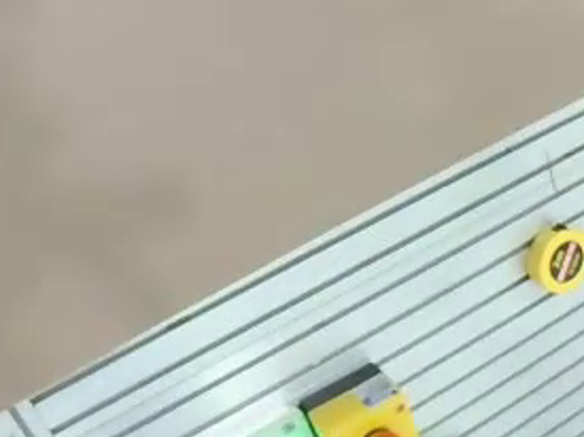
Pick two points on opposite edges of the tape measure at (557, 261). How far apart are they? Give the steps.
Real span ≈ 5.7 cm
Edges: (546, 288), (571, 229)
Span in the image = √((571 - 546)² + (288 - 229)²) = 64 px
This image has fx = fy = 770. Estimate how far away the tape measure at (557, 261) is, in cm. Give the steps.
Distance = focal length × real span / span in the image = 770 × 5.7 / 64 = 68.6 cm
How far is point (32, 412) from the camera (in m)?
0.551
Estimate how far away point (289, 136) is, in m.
0.410
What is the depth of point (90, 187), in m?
0.377
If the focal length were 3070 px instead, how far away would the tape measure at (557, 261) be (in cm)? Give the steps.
Distance = focal length × real span / span in the image = 3070 × 5.7 / 64 = 273.4 cm
